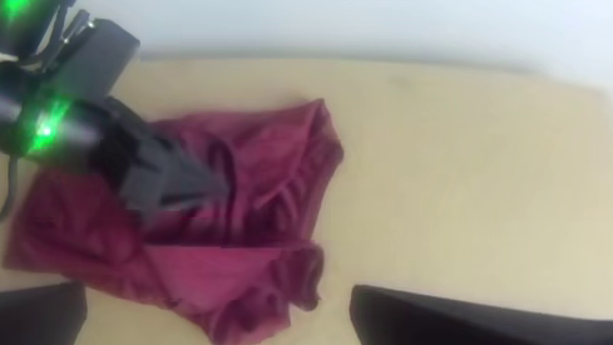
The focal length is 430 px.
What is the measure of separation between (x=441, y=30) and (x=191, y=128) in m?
0.400

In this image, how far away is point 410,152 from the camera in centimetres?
44.5

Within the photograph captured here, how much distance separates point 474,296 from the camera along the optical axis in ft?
1.112

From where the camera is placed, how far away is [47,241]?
39.2 cm

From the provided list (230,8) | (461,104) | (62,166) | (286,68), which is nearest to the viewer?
(62,166)

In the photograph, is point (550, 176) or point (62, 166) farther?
point (550, 176)

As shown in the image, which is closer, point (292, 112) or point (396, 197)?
point (396, 197)

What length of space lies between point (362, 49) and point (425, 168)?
29.5cm

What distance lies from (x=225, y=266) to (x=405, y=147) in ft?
0.744

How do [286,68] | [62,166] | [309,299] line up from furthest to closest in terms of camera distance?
[286,68], [309,299], [62,166]

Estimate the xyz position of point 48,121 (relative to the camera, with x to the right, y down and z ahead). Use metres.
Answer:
(-0.151, -0.032, 0.221)

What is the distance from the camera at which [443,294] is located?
344 millimetres

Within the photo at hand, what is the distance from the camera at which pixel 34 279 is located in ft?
1.226

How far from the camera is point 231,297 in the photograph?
343 mm

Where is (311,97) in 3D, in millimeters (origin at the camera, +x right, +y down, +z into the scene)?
(7, -90, 512)

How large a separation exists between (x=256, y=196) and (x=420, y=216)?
6.16 inches

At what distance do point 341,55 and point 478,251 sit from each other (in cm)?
41.1

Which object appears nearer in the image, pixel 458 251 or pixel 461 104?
pixel 458 251

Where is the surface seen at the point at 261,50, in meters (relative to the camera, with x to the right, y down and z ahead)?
(-0.070, -0.200, 0.686)

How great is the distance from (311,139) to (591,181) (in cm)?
31.9

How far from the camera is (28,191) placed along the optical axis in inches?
17.56

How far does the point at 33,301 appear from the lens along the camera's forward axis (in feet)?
0.232

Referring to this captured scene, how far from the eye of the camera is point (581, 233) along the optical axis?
0.363 metres
